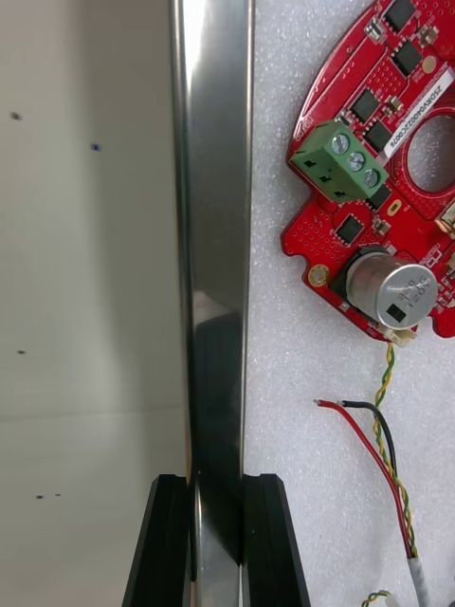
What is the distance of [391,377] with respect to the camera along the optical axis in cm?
16.5

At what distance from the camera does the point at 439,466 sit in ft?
0.657

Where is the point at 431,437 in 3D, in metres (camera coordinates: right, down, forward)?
(0.108, 0.069, 0.189)

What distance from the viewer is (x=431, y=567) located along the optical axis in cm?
24.2

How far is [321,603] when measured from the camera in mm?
221

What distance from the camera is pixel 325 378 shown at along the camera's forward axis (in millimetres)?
158

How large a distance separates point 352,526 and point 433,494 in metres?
0.052

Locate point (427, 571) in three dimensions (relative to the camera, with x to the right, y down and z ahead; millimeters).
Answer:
(137, 176, 243)

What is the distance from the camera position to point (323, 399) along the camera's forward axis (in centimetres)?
16.2

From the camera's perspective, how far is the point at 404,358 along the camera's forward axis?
0.533 ft

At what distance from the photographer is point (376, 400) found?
0.169 metres

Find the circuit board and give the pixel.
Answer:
[380, 162]
